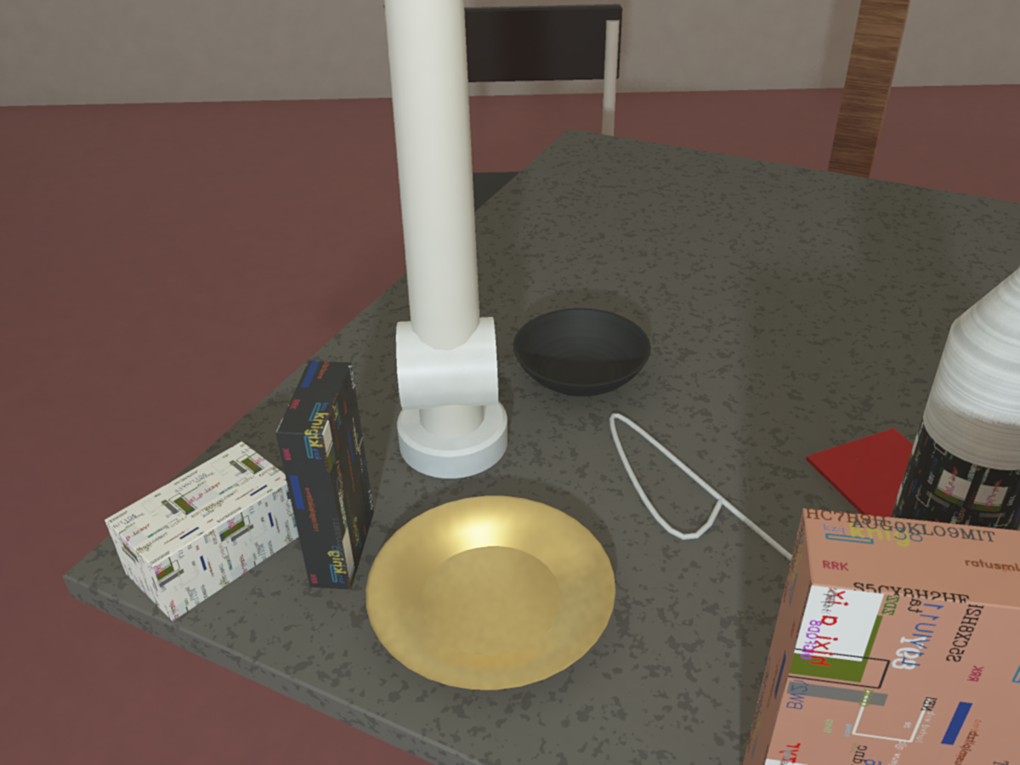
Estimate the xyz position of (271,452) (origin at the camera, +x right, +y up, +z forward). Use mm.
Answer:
(-235, -69, 916)

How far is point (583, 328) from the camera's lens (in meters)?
1.04

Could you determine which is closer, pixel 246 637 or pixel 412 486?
pixel 246 637

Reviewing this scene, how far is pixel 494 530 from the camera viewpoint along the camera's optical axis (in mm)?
813

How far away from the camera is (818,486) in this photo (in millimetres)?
863

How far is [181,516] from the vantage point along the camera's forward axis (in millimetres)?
755

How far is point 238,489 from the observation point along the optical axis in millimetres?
779

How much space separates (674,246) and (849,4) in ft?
10.30

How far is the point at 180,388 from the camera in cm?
237.0

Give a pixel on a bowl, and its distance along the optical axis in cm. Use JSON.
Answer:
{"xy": [581, 351], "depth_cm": 103.7}

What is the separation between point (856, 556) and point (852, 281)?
776 mm

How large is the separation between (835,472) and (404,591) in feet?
1.36

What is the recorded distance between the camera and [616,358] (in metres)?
1.02

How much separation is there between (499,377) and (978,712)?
2.021 ft

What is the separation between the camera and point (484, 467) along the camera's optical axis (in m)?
0.88

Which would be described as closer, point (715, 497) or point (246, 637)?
point (246, 637)

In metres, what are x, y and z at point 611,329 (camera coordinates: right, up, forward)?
(0.113, 0.059, 1.033)
